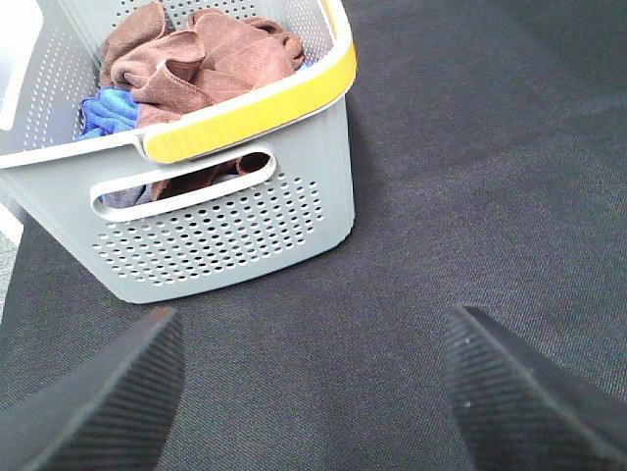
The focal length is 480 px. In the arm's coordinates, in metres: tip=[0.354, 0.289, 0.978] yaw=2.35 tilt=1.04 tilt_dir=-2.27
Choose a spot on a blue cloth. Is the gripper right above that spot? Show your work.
Blue cloth: pixel (105, 109)
Going straight down, the gripper lands: below the image
Offset right in the image ≈ -0.230 m
Offset up in the image ≈ 0.332 m
Image right, in the arm's axes = (cos(yaw), sin(yaw)) = (cos(2.35), sin(2.35)) = (-0.703, 0.711)
Image up, in the arm's axes = (-sin(yaw), cos(yaw)) = (-0.711, -0.703)
Move = offset right × image right + offset up × image up = -0.230 × (-0.703, 0.711) + 0.332 × (-0.711, -0.703) = (-0.074, -0.397) m
Target = tip + move = (0.354, 0.289) + (-0.074, -0.397) = (0.280, -0.108) m
Length of the move = √((-0.074)² + (-0.397)²) = 0.404 m
Lined up (within 0.02 m)? 0.404 ≥ 0.02, so no
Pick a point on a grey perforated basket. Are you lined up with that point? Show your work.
Grey perforated basket: pixel (225, 230)
Going straight down, the gripper lands: below the image
Offset right in the image ≈ -0.089 m
Offset up in the image ≈ 0.168 m
Image right, in the arm's axes = (cos(yaw), sin(yaw)) = (cos(2.35), sin(2.35)) = (-0.703, 0.711)
Image up, in the arm's axes = (-sin(yaw), cos(yaw)) = (-0.711, -0.703)
Move = offset right × image right + offset up × image up = -0.089 × (-0.703, 0.711) + 0.168 × (-0.711, -0.703) = (-0.057, -0.181) m
Target = tip + move = (0.354, 0.289) + (-0.057, -0.181) = (0.297, 0.108) m
Length of the move = √((-0.057)² + (-0.181)²) = 0.190 m
Lined up (within 0.02 m)? 0.190 ≥ 0.02, so no
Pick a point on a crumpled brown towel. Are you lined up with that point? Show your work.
Crumpled brown towel: pixel (196, 59)
Going straight down, the gripper lands: below the image
Offset right in the image ≈ -0.132 m
Offset up in the image ≈ 0.363 m
Image right, in the arm's axes = (cos(yaw), sin(yaw)) = (cos(2.35), sin(2.35)) = (-0.703, 0.711)
Image up, in the arm's axes = (-sin(yaw), cos(yaw)) = (-0.711, -0.703)
Move = offset right × image right + offset up × image up = -0.132 × (-0.703, 0.711) + 0.363 × (-0.711, -0.703) = (-0.165, -0.349) m
Target = tip + move = (0.354, 0.289) + (-0.165, -0.349) = (0.189, -0.060) m
Length of the move = √((-0.165)² + (-0.349)²) = 0.386 m
Lined up (within 0.02 m)? 0.386 ≥ 0.02, so no
